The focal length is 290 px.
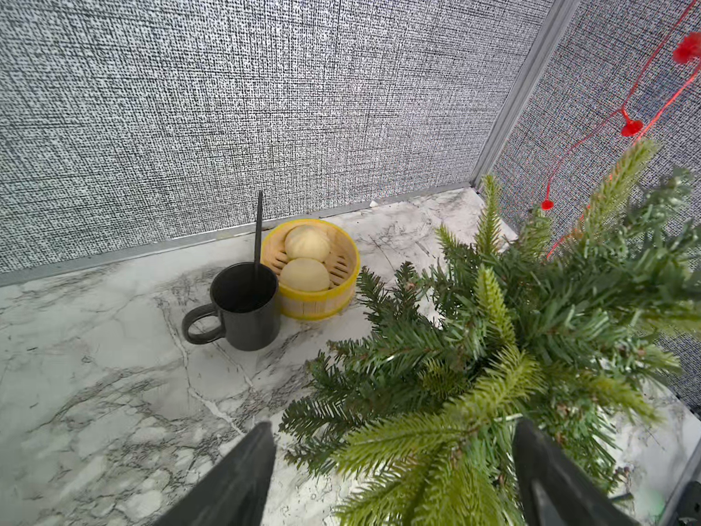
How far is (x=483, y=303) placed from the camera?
0.150 metres

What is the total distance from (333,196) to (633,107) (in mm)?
625

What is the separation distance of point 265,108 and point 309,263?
24.3cm

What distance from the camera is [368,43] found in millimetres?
491

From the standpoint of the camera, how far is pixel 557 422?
0.491 feet

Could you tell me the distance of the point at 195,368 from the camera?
0.418m

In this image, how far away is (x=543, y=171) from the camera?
68.3 cm

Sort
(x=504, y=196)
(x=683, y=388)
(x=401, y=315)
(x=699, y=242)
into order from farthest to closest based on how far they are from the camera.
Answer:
(x=504, y=196) → (x=683, y=388) → (x=401, y=315) → (x=699, y=242)

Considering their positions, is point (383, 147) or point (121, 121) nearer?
point (121, 121)

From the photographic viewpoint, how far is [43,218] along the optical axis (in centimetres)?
47.4

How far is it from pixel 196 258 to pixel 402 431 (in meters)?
0.471

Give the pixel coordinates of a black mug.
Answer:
(244,305)

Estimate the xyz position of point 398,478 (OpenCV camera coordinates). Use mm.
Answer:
(29, 119, 168)

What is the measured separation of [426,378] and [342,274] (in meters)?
0.330

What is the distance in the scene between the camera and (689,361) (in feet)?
1.688

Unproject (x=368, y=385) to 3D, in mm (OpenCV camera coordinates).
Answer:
(14, 80, 204)

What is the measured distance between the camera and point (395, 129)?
631mm

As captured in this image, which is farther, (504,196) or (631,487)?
(504,196)
